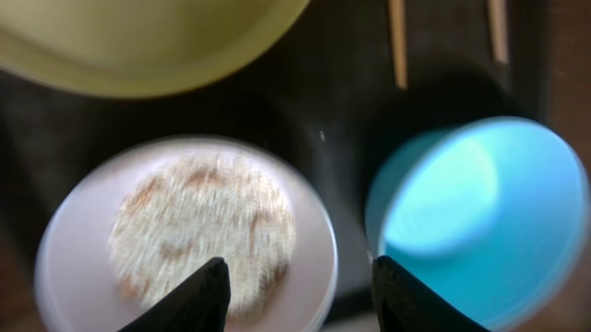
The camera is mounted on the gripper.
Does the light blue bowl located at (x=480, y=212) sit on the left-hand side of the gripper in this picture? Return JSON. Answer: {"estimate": false}
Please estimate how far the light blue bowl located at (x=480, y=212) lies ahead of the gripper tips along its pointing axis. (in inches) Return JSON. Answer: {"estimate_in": 3.7}
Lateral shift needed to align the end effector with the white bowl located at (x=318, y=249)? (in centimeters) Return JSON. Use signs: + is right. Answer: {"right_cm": 1.1}
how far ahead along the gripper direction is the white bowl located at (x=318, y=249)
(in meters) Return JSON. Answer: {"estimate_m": 0.048}
